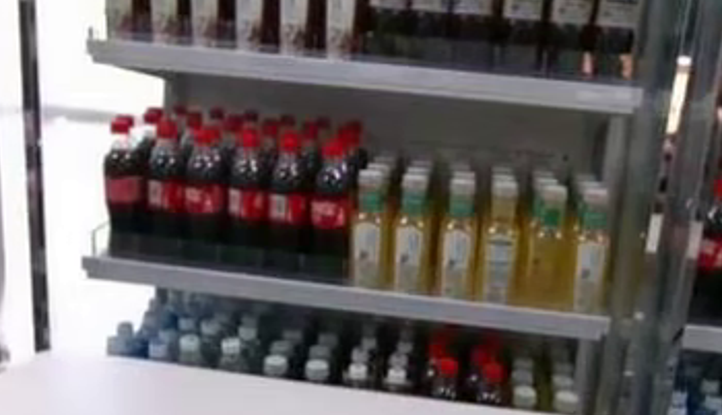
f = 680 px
Of the spot at pixel column 632, row 110 and the spot at pixel column 145, row 335, the one sitting further away is the spot at pixel column 145, row 335.
The nearer to the camera, of the spot at pixel column 681, row 405 and the spot at pixel column 704, row 135, is the spot at pixel column 704, row 135.
The distance between the camera and the spot at pixel column 551, row 139 comes out to 1.4 m.
The spot at pixel column 527, row 358 appears at a camera distance of 1.3 m.
The distance from the spot at pixel column 97, row 333 to the spot at pixel column 145, row 335 is 0.7 m.
The spot at pixel column 97, row 333 is at a depth of 1.9 m.
The segment joining the spot at pixel column 551, row 139 and the spot at pixel column 632, row 110 has a length of 0.3 m.
